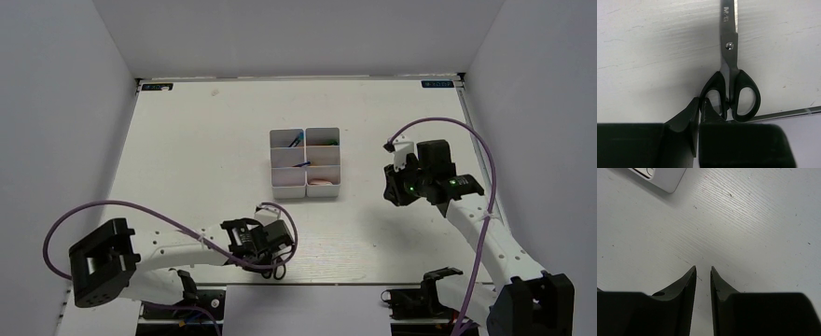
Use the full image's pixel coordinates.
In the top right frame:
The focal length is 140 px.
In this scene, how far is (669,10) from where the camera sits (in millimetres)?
105

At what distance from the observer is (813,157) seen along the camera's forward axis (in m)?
0.212

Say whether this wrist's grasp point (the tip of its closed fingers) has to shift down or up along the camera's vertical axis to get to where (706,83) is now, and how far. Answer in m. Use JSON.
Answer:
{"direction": "up", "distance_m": 0.019}

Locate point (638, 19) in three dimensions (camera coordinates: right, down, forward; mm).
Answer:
(-53, -52, 107)

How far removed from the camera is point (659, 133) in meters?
0.034

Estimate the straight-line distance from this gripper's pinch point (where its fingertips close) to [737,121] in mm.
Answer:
48

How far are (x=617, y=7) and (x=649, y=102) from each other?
91mm

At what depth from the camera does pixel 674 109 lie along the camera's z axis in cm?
15.6

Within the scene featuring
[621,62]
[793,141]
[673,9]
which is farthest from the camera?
[793,141]

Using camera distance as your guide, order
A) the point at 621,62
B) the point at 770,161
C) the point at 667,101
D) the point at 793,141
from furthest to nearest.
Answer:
the point at 793,141
the point at 667,101
the point at 621,62
the point at 770,161

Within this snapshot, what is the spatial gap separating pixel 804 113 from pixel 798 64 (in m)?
0.070

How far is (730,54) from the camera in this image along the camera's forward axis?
12.1cm

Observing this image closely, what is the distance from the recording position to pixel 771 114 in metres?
0.165

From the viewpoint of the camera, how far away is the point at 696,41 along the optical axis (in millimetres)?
117

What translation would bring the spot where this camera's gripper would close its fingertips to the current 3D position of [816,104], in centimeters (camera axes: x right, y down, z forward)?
(13.4, 0.6, 0.9)

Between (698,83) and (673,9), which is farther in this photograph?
(698,83)

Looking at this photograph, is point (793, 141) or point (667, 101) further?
point (793, 141)

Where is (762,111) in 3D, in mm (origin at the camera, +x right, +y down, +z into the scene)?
(67, 31, 162)

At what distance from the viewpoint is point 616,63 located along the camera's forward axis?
0.125 m

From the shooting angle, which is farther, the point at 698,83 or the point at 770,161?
the point at 698,83

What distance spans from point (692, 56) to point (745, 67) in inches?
2.00

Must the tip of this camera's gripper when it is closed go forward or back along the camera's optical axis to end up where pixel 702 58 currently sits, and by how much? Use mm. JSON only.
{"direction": "back", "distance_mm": 24}

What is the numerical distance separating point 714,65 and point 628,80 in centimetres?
8.6

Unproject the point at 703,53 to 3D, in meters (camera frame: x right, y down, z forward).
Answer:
(-0.002, -0.028, 0.123)

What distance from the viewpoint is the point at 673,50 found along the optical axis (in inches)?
4.77

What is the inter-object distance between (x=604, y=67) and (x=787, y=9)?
16.6 centimetres

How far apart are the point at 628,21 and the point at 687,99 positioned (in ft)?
0.288
